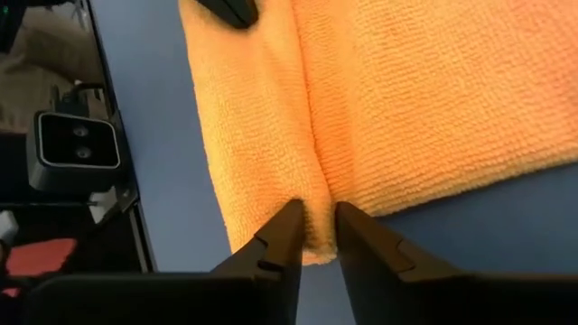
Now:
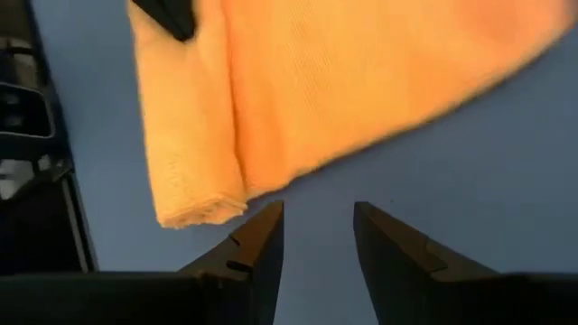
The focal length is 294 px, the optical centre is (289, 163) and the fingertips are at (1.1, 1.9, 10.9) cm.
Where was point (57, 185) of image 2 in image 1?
[126, 215]
